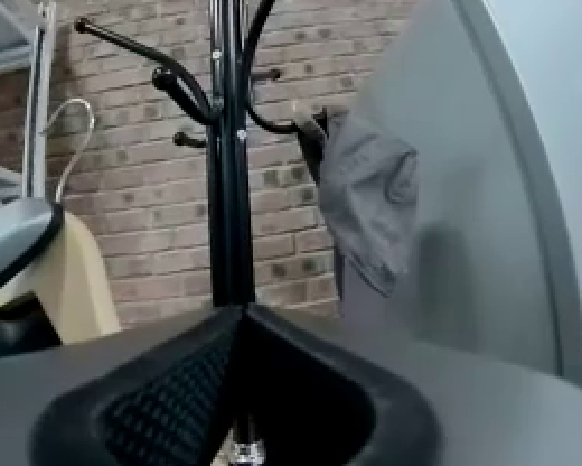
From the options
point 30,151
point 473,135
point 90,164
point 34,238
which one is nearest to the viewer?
point 34,238

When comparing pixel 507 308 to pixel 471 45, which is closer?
pixel 471 45

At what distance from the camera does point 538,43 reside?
0.943 ft

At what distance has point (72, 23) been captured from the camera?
0.82 metres

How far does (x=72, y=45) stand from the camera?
820 mm

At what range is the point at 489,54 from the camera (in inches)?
12.43

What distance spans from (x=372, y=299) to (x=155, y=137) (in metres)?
0.74

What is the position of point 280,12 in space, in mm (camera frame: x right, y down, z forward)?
(-16, -676, 899)

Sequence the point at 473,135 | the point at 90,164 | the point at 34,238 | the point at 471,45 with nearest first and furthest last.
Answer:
the point at 34,238 < the point at 471,45 < the point at 473,135 < the point at 90,164

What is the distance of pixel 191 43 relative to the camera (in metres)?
0.87

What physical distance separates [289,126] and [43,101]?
0.78 meters

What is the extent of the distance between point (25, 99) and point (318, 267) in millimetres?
1010

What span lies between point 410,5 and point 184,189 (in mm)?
955

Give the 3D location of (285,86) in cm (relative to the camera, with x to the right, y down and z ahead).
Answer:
(-0.9, -41.1, 89.4)

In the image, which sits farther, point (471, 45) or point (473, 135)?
point (473, 135)

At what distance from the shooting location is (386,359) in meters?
0.08

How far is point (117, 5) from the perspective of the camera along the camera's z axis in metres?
0.84

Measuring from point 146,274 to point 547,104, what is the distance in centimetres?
86.6

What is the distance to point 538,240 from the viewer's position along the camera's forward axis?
0.33m

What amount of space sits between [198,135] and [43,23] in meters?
0.60

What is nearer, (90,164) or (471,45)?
(471,45)

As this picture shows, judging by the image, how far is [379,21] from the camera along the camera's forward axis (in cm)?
93.8

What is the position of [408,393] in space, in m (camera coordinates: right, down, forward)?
(0.024, 0.033, 0.070)
